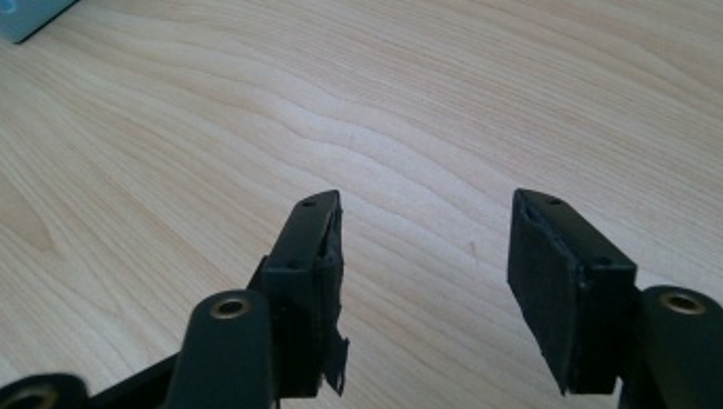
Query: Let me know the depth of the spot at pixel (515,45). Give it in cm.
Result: 22.5 centimeters
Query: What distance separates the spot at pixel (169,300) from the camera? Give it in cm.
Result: 19.1 centimeters
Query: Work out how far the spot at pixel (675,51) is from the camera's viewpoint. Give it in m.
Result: 0.209 meters
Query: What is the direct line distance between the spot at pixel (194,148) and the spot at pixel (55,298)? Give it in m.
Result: 0.086 meters
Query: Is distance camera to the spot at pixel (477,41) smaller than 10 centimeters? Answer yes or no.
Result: No
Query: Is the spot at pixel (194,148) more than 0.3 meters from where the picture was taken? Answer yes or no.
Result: No
